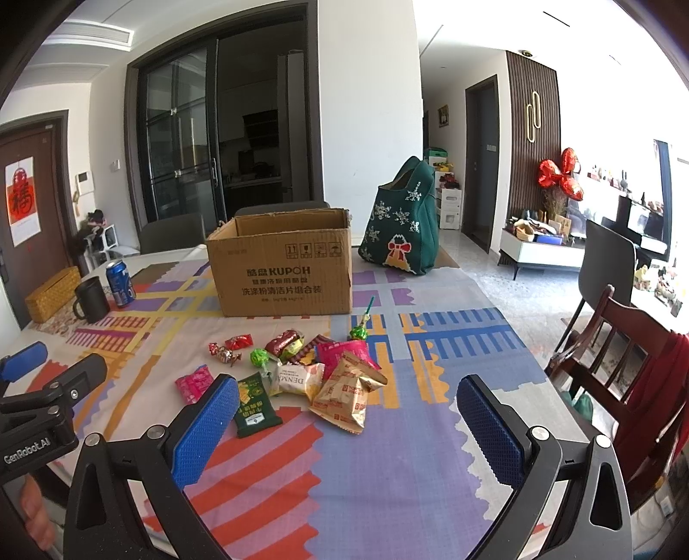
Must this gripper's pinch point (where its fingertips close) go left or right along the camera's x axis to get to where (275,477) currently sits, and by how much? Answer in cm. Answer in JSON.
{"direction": "left", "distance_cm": 7.1}

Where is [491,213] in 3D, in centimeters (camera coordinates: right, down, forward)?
(171.3, -99.3, 274.2)

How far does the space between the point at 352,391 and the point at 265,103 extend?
4007 mm

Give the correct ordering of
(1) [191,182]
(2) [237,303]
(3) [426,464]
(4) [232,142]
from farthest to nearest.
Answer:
(4) [232,142]
(1) [191,182]
(2) [237,303]
(3) [426,464]

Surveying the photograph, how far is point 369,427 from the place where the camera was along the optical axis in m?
0.256

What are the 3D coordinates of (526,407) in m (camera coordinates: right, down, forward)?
(0.216, 0.135, 0.250)

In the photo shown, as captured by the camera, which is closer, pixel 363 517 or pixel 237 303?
pixel 363 517

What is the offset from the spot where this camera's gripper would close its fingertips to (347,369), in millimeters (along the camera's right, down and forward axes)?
(-2, 43, 153)

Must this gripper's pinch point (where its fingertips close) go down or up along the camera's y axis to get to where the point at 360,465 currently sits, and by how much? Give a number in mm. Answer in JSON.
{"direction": "down", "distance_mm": 125}

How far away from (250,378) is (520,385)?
353mm

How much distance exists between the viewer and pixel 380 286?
20.98 inches

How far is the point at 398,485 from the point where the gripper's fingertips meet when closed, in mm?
157

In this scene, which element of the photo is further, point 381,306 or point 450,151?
point 450,151

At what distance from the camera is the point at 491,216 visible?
2766 mm

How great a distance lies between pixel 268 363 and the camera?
34.5 cm

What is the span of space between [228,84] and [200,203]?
106.72 inches

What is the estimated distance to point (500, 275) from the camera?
2.211 meters

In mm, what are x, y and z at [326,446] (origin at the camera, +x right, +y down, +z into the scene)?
(-22, 151, 237)

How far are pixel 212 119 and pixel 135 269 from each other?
125.0 centimetres

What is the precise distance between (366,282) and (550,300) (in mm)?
2102

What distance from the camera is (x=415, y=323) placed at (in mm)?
418

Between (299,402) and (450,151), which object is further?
(450,151)

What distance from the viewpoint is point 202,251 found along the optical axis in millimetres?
816

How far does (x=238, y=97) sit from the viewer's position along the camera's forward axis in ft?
9.112

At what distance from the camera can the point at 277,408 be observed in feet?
0.917

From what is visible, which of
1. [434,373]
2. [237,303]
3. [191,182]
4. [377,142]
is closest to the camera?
[434,373]

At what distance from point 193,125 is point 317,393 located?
198.4cm
